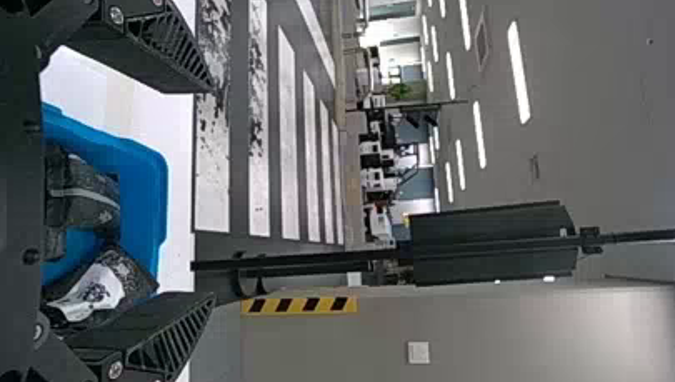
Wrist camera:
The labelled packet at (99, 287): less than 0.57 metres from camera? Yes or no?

Yes

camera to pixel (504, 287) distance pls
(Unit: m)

Seen from the camera, pixel (504, 287) lies at a depth of 2.37 metres.

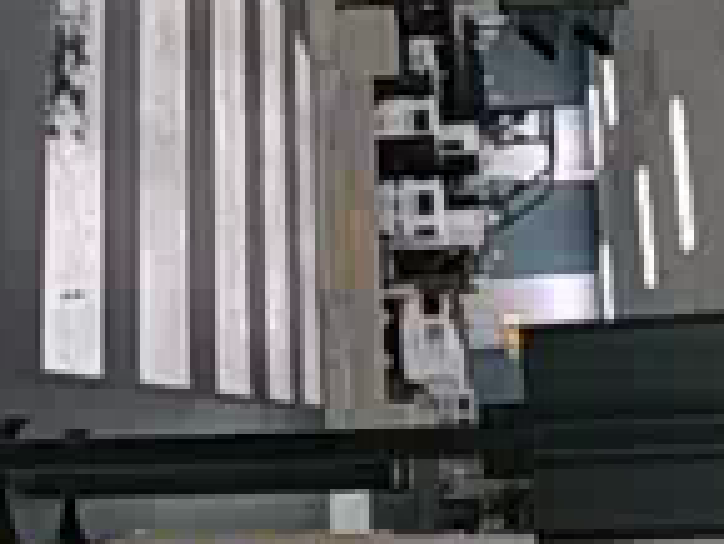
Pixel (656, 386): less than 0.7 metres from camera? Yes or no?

No

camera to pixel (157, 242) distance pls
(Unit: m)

Seen from the camera, pixel (157, 242) lies at a depth of 3.68 metres.

